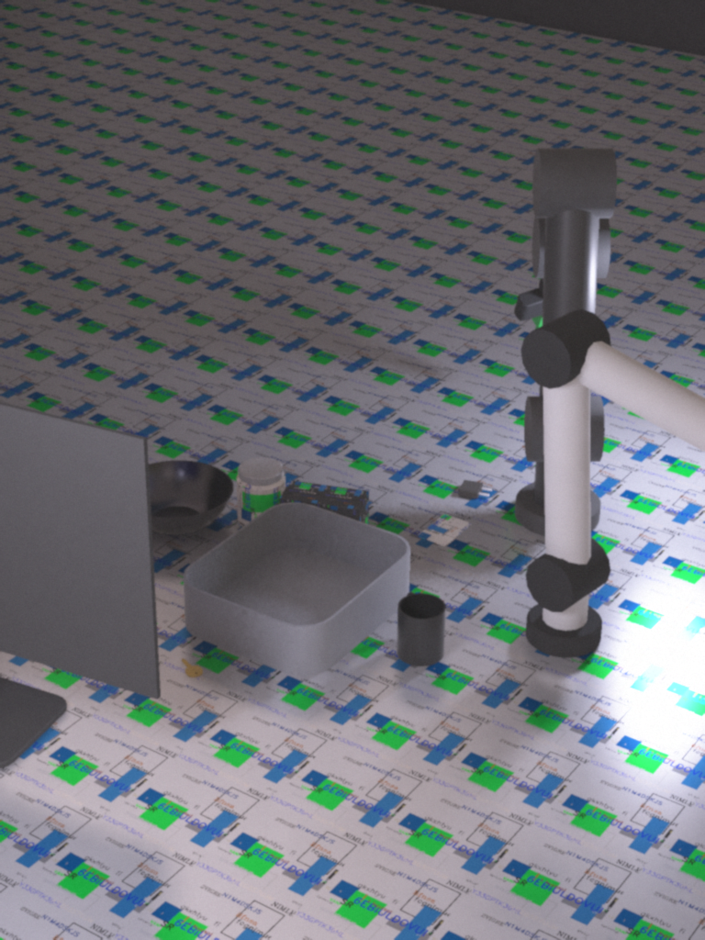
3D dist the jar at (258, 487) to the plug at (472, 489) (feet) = 1.3
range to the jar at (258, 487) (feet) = 9.4
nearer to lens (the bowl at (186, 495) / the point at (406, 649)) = point at (406, 649)
